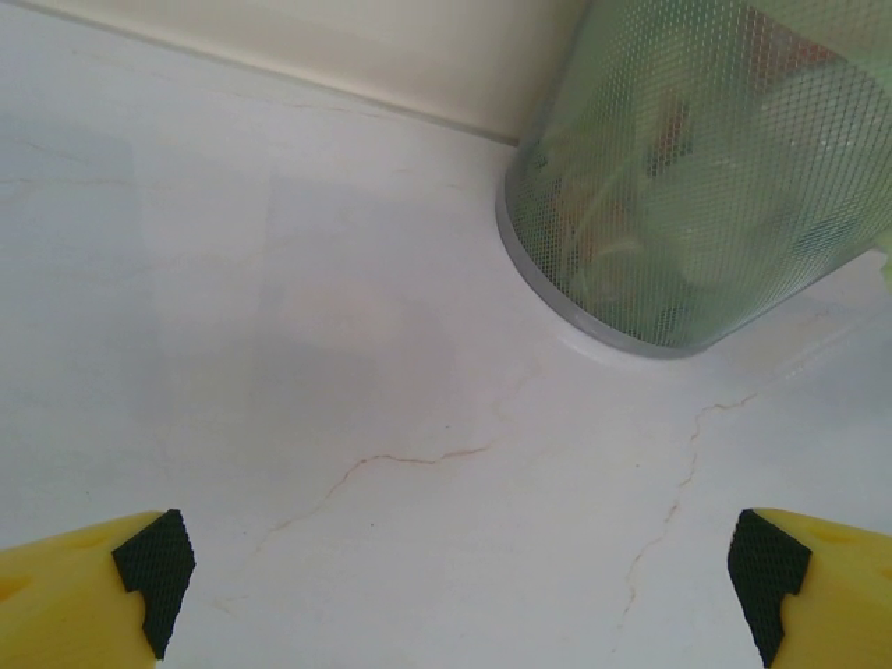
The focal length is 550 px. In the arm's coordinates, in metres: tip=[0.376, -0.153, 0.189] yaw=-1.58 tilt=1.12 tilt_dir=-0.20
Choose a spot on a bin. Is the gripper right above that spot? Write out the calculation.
Bin: pixel (697, 181)
Going straight down, the gripper lands at: (306, 651)
Gap right in the picture ≈ 0.142 m
Gap up in the picture ≈ 0.192 m
Picture right, in the arm's axes = (cos(yaw), sin(yaw)) = (cos(-1.58), sin(-1.58)) = (-0.009, -1.000)
Picture up, in the arm's axes = (-sin(yaw), cos(yaw)) = (1.000, -0.009)
Move = gap right * picture right + gap up * picture up = 0.142 * (-0.009, -1.000) + 0.192 * (1.000, -0.009) = (0.191, -0.144) m
Target = tip + move = (0.376, -0.153) + (0.191, -0.144) = (0.567, -0.297) m
Distance to move = sqrt(0.191^2 + (-0.144)^2) = 0.239 m
Lined up (within 0.02 m)? 0.239 >= 0.02, so no
